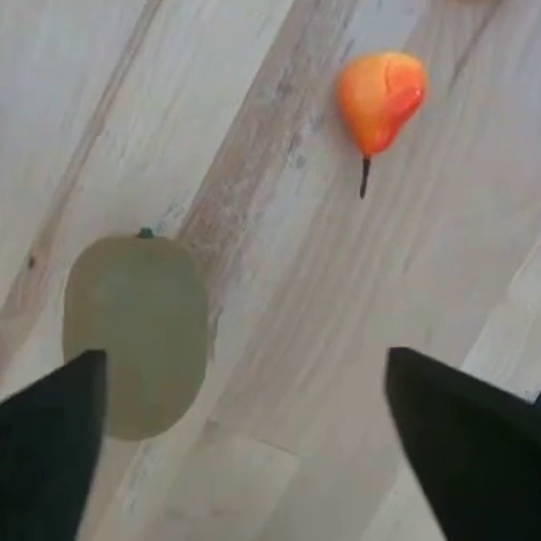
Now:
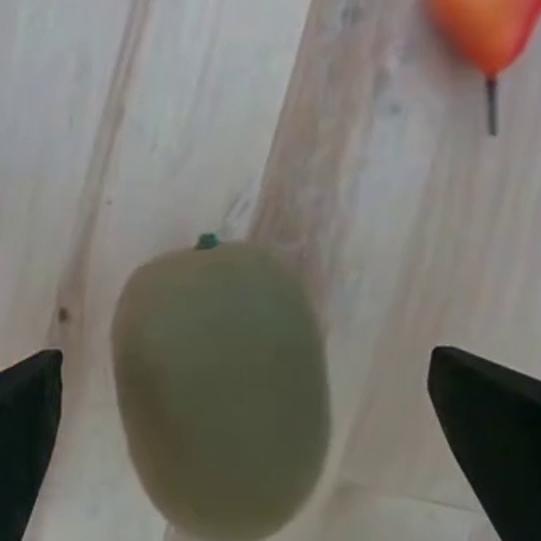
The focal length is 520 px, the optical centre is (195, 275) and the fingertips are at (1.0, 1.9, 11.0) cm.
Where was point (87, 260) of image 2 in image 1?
[57, 225]
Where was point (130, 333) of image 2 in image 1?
[79, 285]
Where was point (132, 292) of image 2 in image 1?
[85, 259]
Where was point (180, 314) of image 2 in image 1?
[114, 280]
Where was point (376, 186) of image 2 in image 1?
[277, 215]
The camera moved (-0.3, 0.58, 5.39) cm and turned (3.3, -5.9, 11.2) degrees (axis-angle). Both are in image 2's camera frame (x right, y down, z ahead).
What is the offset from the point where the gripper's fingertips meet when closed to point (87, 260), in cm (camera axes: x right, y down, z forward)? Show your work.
Match in image 1: (57, 225)
Lens distortion: small
Corrected for the turn = (57, 225) rotated by (-3.3, 5.9, -11.2) degrees = (109, 278)
Shift in x = 109 - 87 = 22 px
Pixels from centre = 109 - 195 = -86 px
Depth = (focal length × move right - pixels from centre × move ahead) / shift = (520 × (-0.3) - (-86) × 5.39) / 22 = (-156 - (-463.54)) / 22 = 307.54 / 22 = 14.0 cm
Right of the camera = (x - centre x) × depth / focal length = (87 - 195) × 14.0 / 520 = -2.9 cm
Down from the camera = (y - centre y) × depth / focal length = (260 - 275) × 14.0 / 520 = -0.4 cm
Offset = (right, down, depth) - fingertips = (-2.9, -0.4, 14.0) - (1.0, 1.9, 11.0) = (-3.9, -2.3, 3.0) cm
Would the fingertips close on that exact spot? no
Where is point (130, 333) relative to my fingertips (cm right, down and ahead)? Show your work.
Match in image 1: (79, 285)
Lens distortion: small, but the shift is too small to rely on once the turn is undone
Depth by eye ≈ 11.2 cm
Right of the camera = (x - centre x) × depth / focal length = (130 - 195) × 11.2 / 520 = -1.4 cm
Down from the camera = (y - centre y) × depth / focal length = (333 - 275) × 11.2 / 520 = 1.2 cm
Offset = (right, down, depth) - fingertips = (-1.4, 1.2, 11.2) - (1.0, 1.9, 11.0) = (-2.4, -0.7, 0.2) cm
Would the fingertips close on that exact spot? maybe
